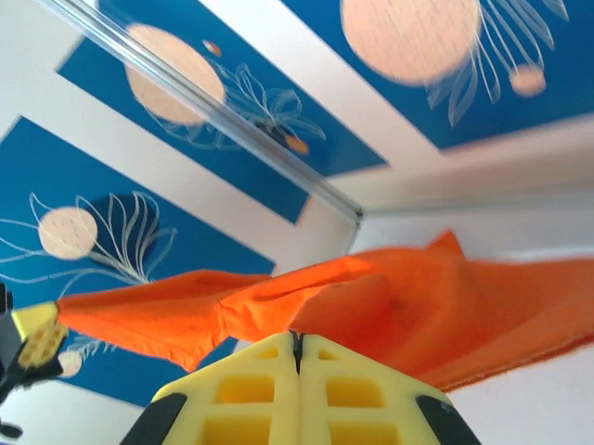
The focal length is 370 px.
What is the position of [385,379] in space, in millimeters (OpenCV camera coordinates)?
(17, 30, 68)

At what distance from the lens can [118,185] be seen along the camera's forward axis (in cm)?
76.5

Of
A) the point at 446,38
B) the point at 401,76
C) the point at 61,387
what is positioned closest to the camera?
the point at 446,38

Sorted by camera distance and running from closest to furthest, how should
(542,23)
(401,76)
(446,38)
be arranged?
(542,23) < (446,38) < (401,76)

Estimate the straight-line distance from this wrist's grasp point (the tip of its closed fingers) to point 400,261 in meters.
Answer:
0.214

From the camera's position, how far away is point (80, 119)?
0.734 meters

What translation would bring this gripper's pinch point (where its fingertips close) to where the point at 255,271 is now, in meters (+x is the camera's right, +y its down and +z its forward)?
(-0.099, 0.087, 0.812)

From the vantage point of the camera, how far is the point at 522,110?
1.547ft

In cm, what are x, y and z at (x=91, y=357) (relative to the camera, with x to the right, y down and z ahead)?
(-40.8, 27.0, 72.3)

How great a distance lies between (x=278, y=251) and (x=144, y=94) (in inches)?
18.91

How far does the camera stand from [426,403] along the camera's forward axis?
60 millimetres

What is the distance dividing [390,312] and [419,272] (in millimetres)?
38

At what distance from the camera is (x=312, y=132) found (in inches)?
30.35

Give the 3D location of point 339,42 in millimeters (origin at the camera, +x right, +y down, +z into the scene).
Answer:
(62, -256, 514)

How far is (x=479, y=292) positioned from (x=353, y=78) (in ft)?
1.367

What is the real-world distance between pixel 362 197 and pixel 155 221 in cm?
50.6

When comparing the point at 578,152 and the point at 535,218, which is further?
the point at 535,218

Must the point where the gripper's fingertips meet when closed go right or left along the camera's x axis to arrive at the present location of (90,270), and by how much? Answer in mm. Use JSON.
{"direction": "left", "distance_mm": 416}

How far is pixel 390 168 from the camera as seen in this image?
0.751 m

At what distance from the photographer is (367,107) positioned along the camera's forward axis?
2.015 ft

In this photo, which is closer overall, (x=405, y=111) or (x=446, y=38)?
(x=446, y=38)

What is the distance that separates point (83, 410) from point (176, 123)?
624mm

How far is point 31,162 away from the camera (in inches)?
27.33

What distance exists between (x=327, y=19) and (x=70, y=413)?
831 millimetres

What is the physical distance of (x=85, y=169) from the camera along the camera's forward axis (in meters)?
0.737

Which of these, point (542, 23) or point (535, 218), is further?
point (535, 218)

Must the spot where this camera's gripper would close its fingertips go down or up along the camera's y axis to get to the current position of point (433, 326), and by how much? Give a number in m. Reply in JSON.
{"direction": "down", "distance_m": 0.039}
